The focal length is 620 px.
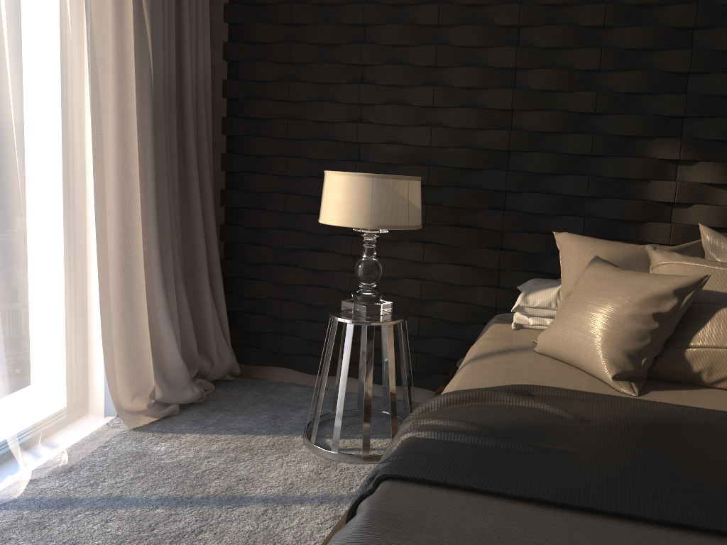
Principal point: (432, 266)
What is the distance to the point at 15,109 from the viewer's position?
218 cm

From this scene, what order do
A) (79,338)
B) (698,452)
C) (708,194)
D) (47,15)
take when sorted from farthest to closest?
(708,194) → (79,338) → (47,15) → (698,452)

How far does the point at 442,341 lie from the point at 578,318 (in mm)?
1286

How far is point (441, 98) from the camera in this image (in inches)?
124

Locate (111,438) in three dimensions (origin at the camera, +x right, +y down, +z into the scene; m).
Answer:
(-1.42, 0.76, 2.76)

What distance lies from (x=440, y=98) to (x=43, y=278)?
6.31 feet

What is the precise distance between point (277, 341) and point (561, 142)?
74.5 inches

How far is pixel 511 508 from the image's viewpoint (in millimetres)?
1278

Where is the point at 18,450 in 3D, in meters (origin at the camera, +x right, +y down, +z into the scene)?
(-1.47, 0.65, 2.21)

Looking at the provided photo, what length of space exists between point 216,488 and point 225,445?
389 millimetres

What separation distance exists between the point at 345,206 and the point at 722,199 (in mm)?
1748

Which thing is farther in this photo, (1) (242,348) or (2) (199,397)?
(1) (242,348)

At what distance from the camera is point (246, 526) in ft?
7.09

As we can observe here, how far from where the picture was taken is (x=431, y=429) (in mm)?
1580

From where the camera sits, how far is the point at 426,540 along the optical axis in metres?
1.20

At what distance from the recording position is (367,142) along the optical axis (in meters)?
3.30

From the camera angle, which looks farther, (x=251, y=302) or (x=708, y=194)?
(x=251, y=302)

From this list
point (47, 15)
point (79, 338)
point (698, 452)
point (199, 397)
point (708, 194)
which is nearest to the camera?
point (698, 452)

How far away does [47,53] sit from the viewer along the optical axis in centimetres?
232

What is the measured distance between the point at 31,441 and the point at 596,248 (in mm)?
2298

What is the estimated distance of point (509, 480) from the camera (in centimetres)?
134

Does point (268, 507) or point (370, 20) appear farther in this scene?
point (370, 20)

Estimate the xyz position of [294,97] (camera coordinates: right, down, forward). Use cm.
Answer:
(-73, -90, 333)
